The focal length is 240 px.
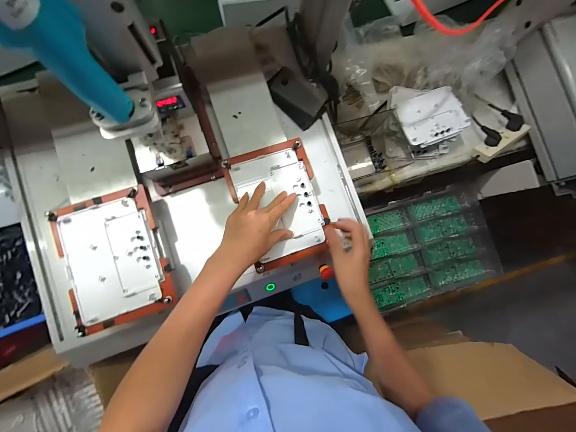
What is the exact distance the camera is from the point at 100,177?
45.9 cm

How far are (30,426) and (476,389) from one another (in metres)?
1.175

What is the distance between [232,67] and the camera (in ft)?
1.670

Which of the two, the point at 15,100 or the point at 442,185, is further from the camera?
the point at 442,185

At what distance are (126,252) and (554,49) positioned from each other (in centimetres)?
105.4

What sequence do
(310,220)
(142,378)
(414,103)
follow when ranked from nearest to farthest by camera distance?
1. (142,378)
2. (310,220)
3. (414,103)

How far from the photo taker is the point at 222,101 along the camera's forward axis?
0.495m

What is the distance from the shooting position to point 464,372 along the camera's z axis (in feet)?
2.262

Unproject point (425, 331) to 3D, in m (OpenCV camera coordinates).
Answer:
(0.600, 0.502, 1.056)

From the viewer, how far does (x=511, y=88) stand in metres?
0.701

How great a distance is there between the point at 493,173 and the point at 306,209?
0.781m

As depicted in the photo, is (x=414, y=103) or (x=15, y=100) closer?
(x=15, y=100)

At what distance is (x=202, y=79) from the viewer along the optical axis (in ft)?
1.698

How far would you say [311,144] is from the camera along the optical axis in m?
0.533

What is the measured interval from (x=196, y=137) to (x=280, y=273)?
0.306 metres

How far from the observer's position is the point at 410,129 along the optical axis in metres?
0.614

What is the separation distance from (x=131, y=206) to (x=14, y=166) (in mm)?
278

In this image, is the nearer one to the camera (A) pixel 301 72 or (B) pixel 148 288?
(B) pixel 148 288

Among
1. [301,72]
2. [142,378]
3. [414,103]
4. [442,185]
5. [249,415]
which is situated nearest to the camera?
[249,415]

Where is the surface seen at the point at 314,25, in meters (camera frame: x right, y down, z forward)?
(0.051, -0.363, 0.462)

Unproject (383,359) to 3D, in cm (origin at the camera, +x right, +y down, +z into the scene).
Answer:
(15.3, 22.9, 38.8)

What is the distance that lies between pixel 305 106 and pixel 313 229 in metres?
0.276

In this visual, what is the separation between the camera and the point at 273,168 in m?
0.457
